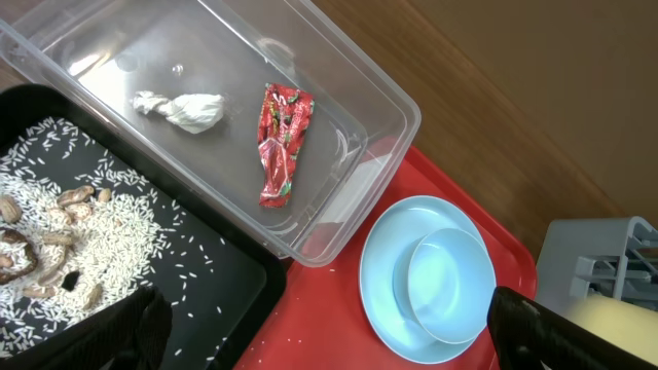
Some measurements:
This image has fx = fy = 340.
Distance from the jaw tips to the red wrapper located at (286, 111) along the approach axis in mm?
288

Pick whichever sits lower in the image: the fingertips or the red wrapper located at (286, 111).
the fingertips

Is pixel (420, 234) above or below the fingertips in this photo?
above

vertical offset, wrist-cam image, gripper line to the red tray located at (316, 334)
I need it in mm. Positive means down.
+211

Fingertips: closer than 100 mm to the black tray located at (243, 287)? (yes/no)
no

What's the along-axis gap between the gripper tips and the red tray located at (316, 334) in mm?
165

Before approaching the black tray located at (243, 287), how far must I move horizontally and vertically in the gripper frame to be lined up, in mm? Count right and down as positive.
-82, +155

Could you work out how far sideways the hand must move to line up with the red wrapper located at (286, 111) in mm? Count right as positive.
-47

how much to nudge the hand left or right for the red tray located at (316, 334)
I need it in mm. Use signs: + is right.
-13

